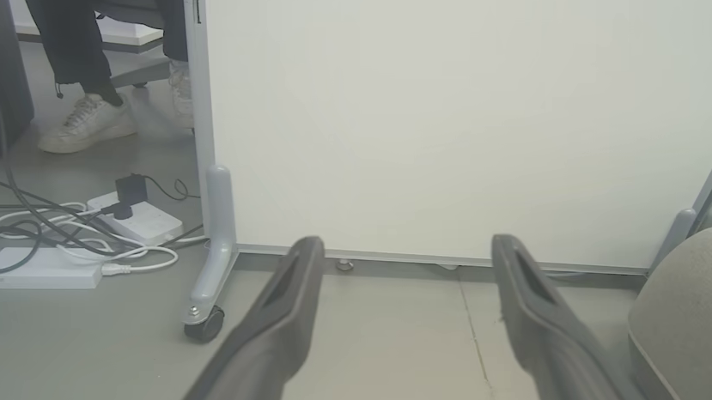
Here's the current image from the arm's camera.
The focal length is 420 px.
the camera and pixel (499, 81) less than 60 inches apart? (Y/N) Y
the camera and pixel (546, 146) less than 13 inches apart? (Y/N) N
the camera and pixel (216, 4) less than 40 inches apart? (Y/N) Y
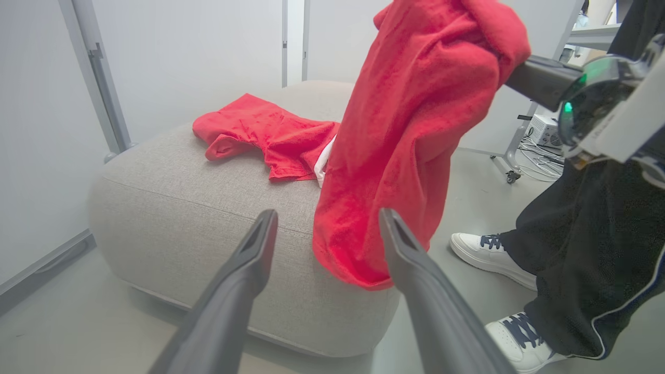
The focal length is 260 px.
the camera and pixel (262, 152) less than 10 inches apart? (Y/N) N
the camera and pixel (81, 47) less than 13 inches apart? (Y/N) N
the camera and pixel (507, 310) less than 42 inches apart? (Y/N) Y
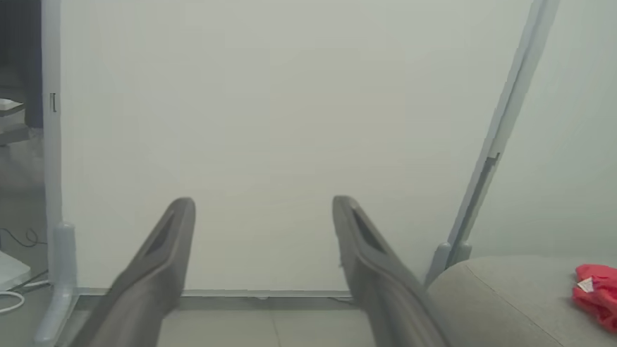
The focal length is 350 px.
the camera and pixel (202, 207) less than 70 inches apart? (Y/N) Y
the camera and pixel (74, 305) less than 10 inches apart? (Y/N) N
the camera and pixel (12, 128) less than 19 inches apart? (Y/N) N
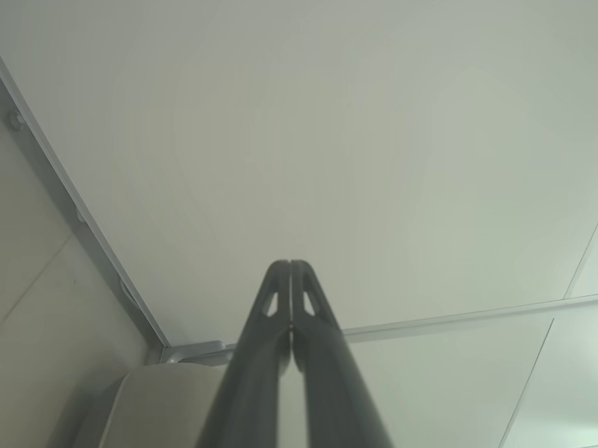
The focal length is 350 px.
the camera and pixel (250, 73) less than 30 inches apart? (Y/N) Y
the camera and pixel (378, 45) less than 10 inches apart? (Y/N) N
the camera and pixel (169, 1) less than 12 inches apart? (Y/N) N
